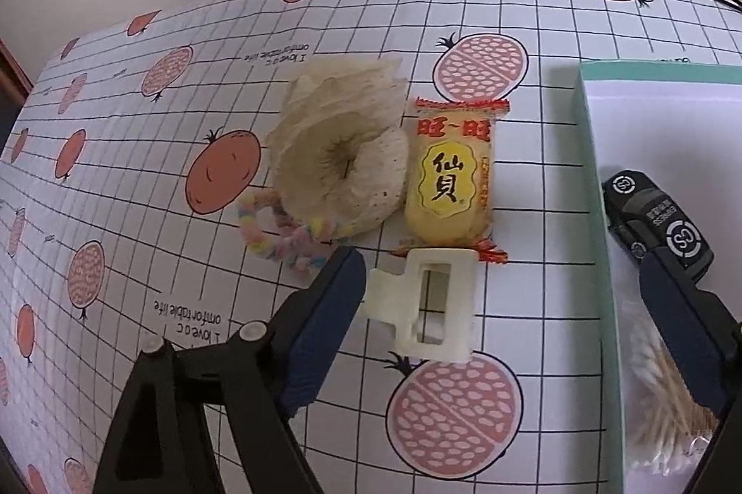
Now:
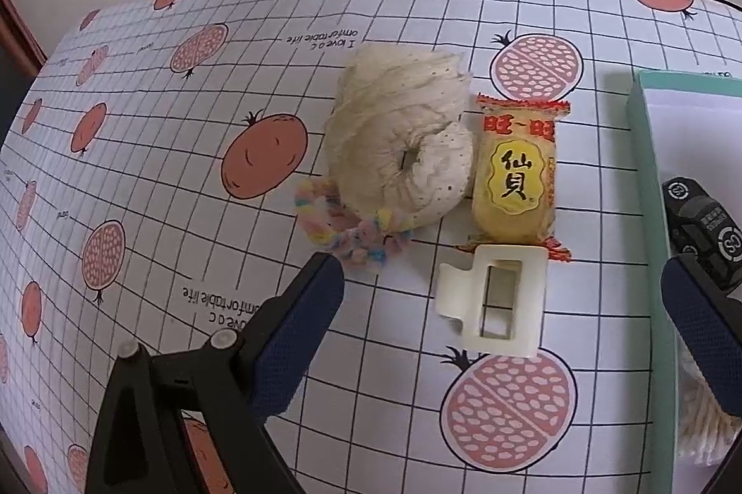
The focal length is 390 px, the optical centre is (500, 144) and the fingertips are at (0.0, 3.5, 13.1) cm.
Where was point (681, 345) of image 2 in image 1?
[637, 345]
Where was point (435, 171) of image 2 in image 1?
[369, 178]
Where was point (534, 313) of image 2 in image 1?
[463, 317]
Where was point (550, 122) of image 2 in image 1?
[485, 122]
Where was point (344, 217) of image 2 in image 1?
[291, 226]
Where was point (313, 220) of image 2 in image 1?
[253, 231]
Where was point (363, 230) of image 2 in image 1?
[296, 238]
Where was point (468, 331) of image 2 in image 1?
[401, 335]
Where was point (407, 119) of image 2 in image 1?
[342, 127]
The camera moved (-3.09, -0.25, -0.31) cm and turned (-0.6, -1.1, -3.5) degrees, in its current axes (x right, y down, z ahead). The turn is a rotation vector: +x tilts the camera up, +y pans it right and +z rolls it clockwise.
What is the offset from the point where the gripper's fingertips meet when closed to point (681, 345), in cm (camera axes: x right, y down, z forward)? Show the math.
In image 1: (637, 345)
Lens distortion: too large to triangulate
Estimated depth ~ 15.2 cm
Right of the camera ~ 8.6 cm
Down from the camera ~ 9.5 cm
Offset = (right, down, depth) - fingertips = (8.6, 9.5, 15.2) - (0.0, 3.5, 13.1) = (8.6, 6.0, 2.1) cm
Between the fingers? no
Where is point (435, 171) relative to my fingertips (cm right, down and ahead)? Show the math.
In image 1: (369, 178)
Lens distortion: too large to triangulate
Estimated depth ~ 19.6 cm
Right of the camera = (x - centre x) * depth / focal length = (435 - 500) * 19.6 / 390 = -3.3 cm
Down from the camera = (y - centre y) * depth / focal length = (171 - 144) * 19.6 / 390 = 1.4 cm
Offset = (right, down, depth) - fingertips = (-3.3, 1.4, 19.6) - (0.0, 3.5, 13.1) = (-3.3, -2.1, 6.5) cm
Between the fingers? no
